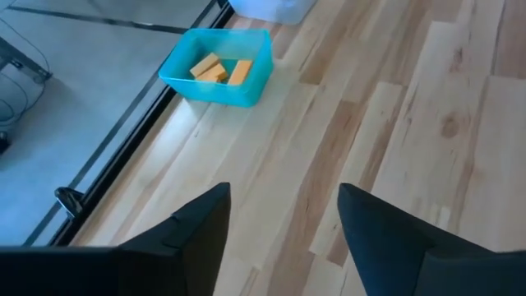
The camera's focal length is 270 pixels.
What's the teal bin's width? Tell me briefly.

Looks like 8.0 in.

